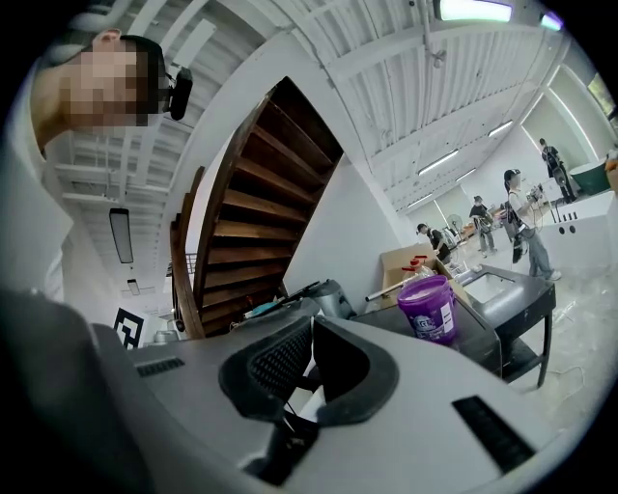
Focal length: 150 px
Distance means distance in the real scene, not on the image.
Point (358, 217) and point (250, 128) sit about 145 centimeters from each other.
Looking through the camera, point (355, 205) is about 176 centimeters away.
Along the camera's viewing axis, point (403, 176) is 321 centimeters out.
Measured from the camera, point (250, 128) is 79 centimeters away.
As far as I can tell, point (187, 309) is 113 centimeters from the camera.
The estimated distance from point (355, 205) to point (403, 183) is 283 centimeters.
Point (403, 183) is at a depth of 345 centimeters.
